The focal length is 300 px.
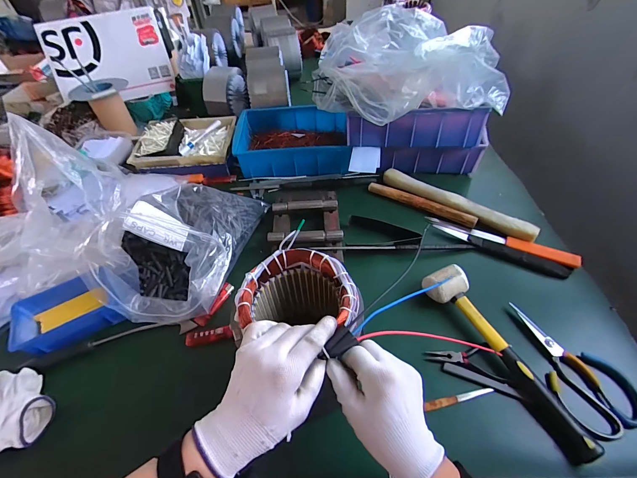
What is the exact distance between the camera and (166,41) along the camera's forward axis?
1.03 metres

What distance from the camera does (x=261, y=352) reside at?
10.74 inches

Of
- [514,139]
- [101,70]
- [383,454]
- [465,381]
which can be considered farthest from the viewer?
[514,139]

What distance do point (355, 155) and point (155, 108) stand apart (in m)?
0.77

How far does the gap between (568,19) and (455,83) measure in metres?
0.84

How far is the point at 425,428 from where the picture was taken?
11.33 inches

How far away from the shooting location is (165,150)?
76.6 centimetres

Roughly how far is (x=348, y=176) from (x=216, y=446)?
0.61 m

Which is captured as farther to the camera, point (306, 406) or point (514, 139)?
point (514, 139)

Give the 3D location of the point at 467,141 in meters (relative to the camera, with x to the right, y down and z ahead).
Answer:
(0.316, -0.207, 0.641)

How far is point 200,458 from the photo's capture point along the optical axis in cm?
24.8

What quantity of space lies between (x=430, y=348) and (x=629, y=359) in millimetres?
309

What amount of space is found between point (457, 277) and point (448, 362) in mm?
132

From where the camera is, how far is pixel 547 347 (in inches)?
18.40

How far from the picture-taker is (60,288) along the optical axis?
54.2cm

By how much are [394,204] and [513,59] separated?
1.06 m

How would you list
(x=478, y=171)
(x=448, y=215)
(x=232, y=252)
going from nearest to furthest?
(x=232, y=252) → (x=448, y=215) → (x=478, y=171)

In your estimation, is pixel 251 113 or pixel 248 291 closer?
pixel 248 291

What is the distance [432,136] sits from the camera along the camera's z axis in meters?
0.65

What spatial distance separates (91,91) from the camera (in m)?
0.87

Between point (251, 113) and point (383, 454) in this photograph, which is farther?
point (251, 113)

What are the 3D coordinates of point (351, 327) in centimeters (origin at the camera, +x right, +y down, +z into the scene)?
(3.4, 9.2, 31.5)

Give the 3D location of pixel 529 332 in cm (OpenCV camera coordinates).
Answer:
(34.0, 15.0, 48.7)
